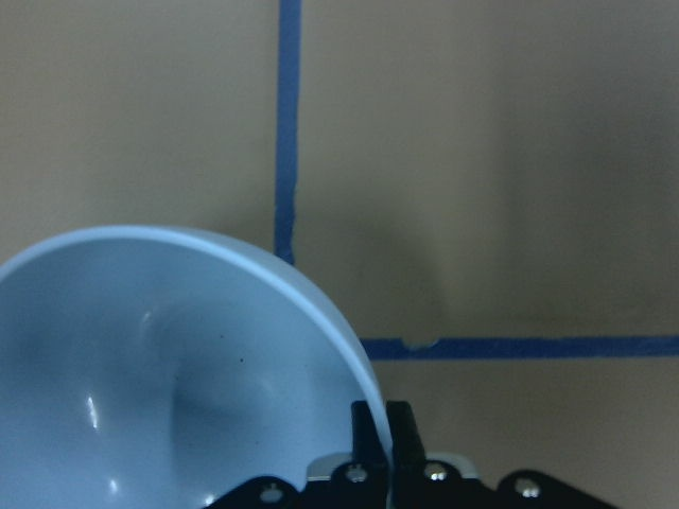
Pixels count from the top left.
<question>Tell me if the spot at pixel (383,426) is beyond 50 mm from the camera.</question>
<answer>Yep.</answer>
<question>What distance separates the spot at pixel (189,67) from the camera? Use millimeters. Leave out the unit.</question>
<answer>220</answer>
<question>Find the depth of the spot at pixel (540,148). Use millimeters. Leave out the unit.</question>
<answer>230</answer>
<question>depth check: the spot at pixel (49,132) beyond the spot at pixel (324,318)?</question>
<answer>Yep.</answer>
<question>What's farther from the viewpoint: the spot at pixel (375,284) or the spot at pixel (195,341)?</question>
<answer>spot at pixel (375,284)</answer>
